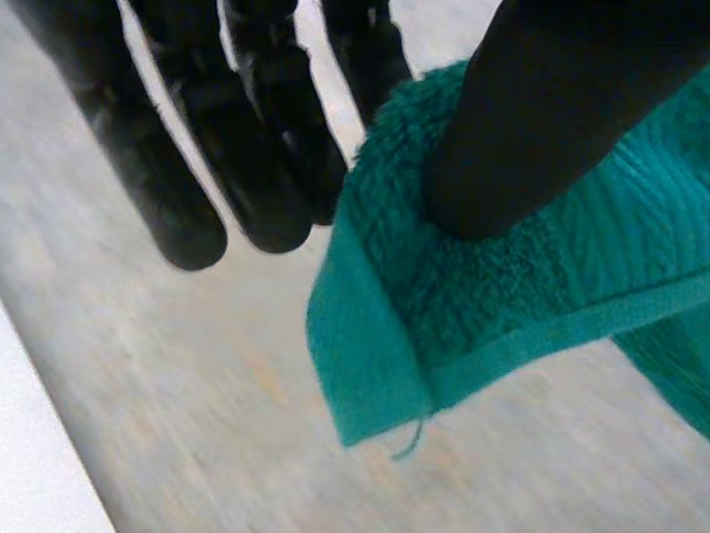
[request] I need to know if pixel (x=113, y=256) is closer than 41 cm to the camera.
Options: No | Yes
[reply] No
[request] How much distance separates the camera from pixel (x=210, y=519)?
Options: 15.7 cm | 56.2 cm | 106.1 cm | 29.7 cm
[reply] 56.2 cm
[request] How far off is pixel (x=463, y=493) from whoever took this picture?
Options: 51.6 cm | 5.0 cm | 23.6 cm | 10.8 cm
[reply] 51.6 cm
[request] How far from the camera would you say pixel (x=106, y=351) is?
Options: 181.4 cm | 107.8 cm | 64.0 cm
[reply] 64.0 cm
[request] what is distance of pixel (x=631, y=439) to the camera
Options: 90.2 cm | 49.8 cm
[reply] 49.8 cm
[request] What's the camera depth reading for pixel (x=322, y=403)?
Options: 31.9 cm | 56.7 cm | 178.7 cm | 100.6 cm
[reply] 56.7 cm
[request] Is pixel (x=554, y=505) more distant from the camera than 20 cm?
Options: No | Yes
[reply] Yes
